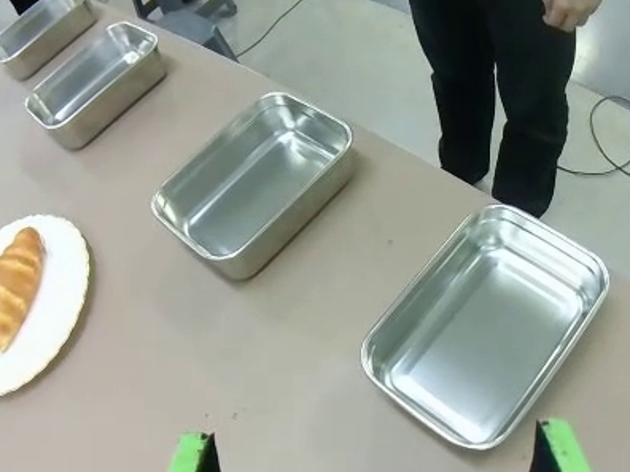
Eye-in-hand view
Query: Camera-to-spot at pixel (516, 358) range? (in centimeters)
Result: 44.3 cm
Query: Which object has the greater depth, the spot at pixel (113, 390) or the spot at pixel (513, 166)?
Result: the spot at pixel (513, 166)
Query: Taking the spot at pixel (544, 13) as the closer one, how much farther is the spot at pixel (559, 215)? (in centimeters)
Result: 65.5 cm
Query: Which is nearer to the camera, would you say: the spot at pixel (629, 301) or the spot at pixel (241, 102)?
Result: the spot at pixel (629, 301)
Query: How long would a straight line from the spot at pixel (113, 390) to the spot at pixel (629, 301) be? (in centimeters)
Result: 47.8 cm
